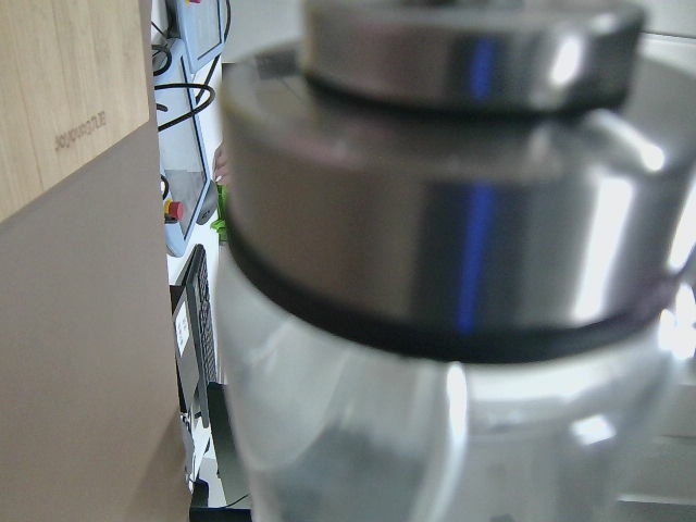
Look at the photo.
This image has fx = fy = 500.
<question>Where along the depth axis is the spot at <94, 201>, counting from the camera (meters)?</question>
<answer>Roughly 0.401 meters.</answer>
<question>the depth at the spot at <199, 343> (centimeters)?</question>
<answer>About 96.3 centimeters.</answer>
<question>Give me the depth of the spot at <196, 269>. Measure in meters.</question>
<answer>Roughly 1.001 meters from the viewpoint.</answer>
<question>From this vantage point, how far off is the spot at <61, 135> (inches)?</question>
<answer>Close to 12.5 inches.</answer>
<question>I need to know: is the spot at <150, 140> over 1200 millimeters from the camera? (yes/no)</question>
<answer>no</answer>
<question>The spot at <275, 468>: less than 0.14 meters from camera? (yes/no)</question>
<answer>no</answer>
